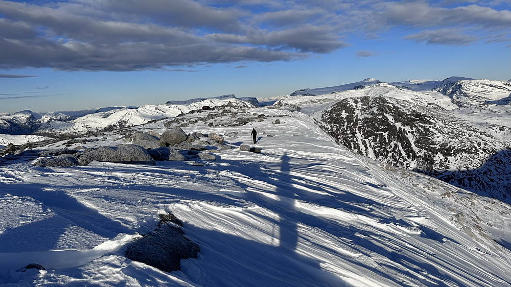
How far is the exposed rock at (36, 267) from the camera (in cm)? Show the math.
Opposite edges: (24, 267), (45, 268)
True size ≈ 23.2 cm
Size in pixels = √((45 - 24)² + (268 - 267)²) = 21 px
Focal length ≈ 270 px
Depth = focal length · true size / size in pixels = 270 · 23.2 / 21 = 298.3 cm
